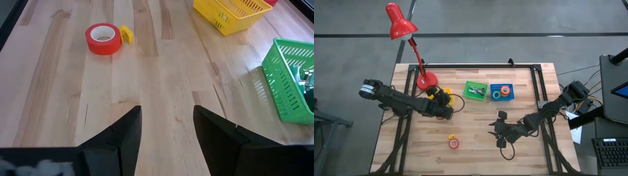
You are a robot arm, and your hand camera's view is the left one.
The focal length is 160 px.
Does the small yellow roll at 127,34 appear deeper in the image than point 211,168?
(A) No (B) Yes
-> B
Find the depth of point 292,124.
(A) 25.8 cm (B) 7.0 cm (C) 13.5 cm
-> A
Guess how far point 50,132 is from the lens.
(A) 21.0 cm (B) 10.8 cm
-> A
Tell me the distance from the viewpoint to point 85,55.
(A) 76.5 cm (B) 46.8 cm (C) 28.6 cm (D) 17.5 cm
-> C
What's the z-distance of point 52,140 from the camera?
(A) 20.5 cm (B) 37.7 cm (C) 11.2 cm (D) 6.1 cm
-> A
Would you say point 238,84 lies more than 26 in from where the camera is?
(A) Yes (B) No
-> B
